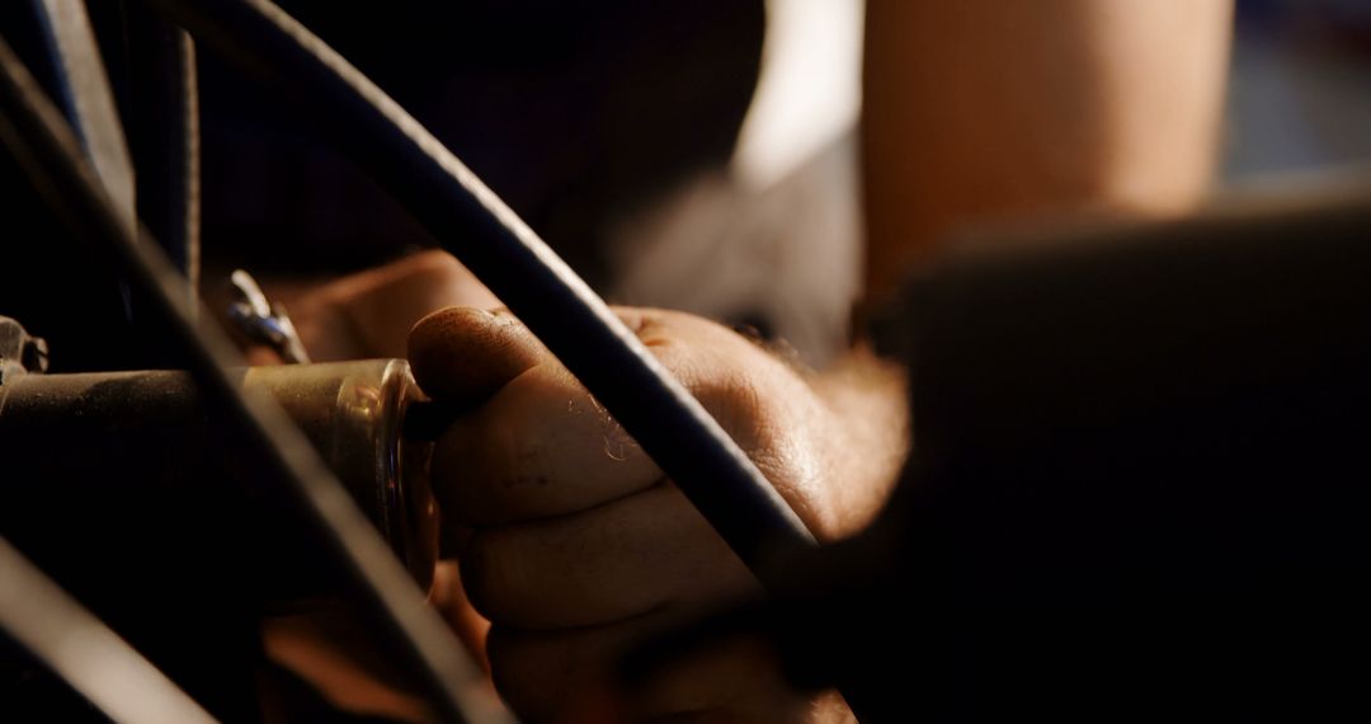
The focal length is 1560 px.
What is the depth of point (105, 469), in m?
0.231
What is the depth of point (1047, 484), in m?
0.166
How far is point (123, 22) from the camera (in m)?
0.297
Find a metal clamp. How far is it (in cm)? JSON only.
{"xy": [264, 320], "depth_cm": 30.4}
